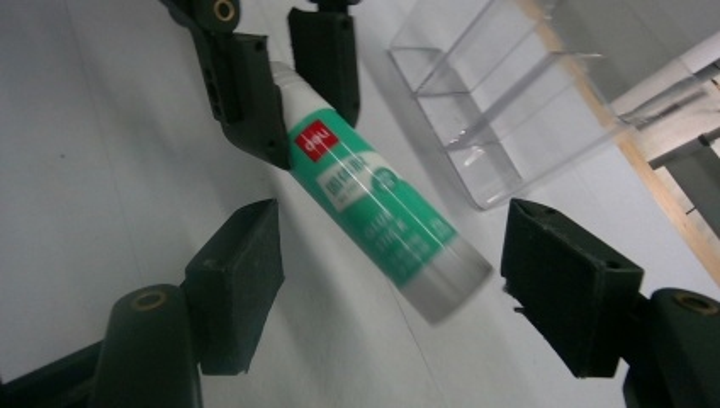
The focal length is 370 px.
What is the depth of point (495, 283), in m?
0.197
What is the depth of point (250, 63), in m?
0.096
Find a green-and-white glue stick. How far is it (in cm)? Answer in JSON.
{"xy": [435, 267], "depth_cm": 9.9}
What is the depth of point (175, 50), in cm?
17.3
